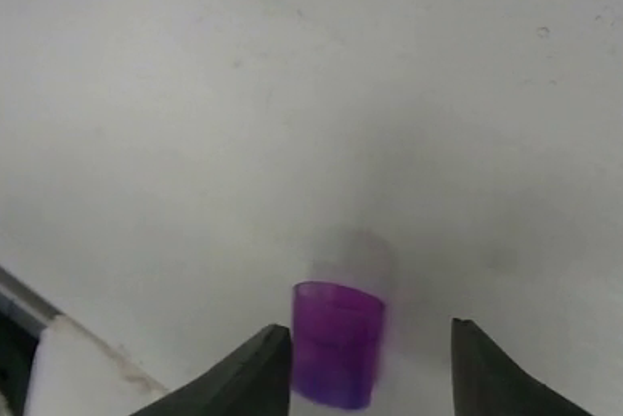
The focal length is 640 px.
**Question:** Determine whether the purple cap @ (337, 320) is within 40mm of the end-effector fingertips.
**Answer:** Yep

